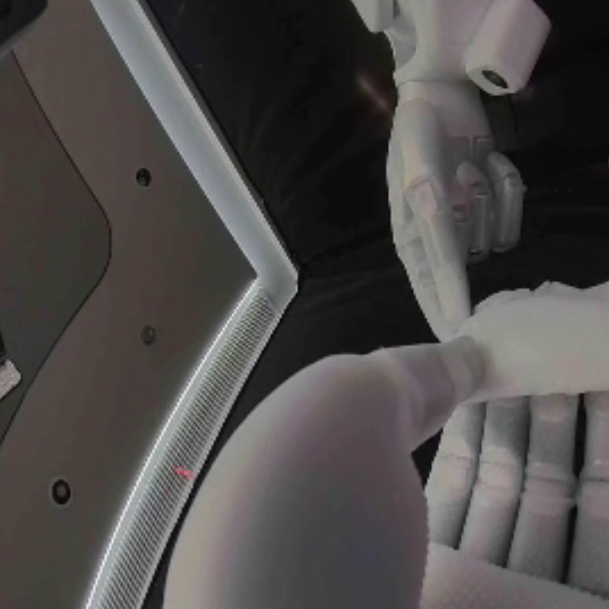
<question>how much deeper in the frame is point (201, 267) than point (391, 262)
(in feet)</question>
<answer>about 0.6 ft</answer>
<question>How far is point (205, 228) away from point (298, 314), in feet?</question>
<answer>about 1.8 ft</answer>
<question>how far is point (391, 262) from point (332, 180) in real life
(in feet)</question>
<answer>about 1.3 ft</answer>
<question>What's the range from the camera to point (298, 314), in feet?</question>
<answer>about 5.2 ft</answer>
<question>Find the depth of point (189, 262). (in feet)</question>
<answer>about 4.7 ft</answer>
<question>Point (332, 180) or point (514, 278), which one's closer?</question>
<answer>point (514, 278)</answer>
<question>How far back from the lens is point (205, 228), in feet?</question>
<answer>about 4.9 ft</answer>
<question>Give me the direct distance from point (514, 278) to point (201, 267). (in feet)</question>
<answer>about 4.2 ft</answer>
